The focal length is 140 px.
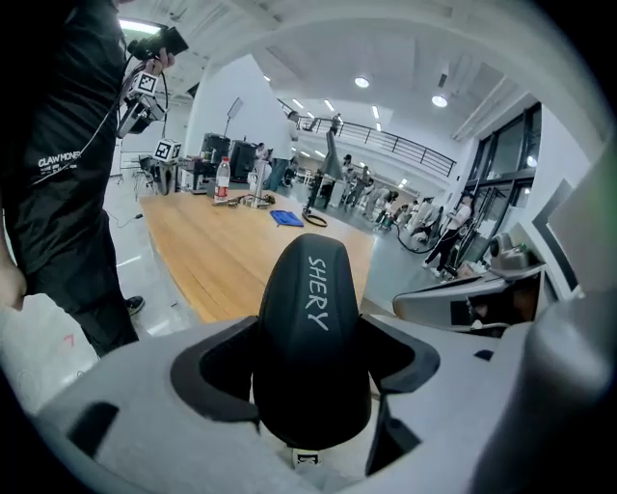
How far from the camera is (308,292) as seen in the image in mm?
97

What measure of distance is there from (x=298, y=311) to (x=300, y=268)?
1.22 inches

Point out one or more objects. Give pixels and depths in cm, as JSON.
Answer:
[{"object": "wooden table", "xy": [241, 255], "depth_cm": 38.3}, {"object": "case", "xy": [312, 334], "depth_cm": 8.2}]

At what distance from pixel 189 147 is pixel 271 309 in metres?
3.563

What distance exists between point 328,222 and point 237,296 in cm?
75.9

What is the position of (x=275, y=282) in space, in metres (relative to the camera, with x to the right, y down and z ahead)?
(-0.025, 0.027, 0.106)

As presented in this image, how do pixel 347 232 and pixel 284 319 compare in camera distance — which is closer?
pixel 284 319

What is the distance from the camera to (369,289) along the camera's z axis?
59.03 inches

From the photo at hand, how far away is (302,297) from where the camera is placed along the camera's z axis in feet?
0.310

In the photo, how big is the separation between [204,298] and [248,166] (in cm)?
415.5

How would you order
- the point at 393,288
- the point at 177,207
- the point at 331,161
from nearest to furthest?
the point at 177,207 → the point at 331,161 → the point at 393,288

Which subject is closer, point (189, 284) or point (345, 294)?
point (345, 294)

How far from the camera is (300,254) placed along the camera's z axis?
0.115 meters

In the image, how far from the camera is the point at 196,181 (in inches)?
54.92

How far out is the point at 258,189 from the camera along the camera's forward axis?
75.6cm

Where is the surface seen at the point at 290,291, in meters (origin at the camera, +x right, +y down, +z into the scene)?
(-0.012, 0.031, 0.097)

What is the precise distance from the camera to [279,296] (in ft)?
0.321

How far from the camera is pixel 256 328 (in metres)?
0.091
